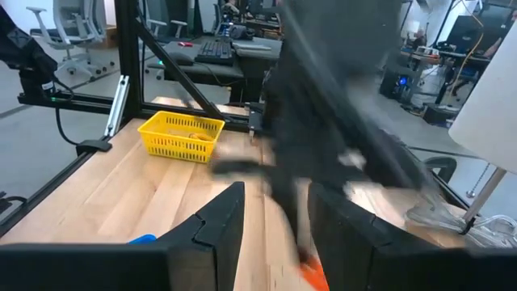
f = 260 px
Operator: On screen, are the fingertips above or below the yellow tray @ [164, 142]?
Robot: below
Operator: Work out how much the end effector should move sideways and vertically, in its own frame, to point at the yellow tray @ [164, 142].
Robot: left by 19.2 cm, then down by 11.7 cm
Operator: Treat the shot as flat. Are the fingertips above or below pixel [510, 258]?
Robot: above
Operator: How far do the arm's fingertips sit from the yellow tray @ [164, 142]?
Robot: 44.7 cm
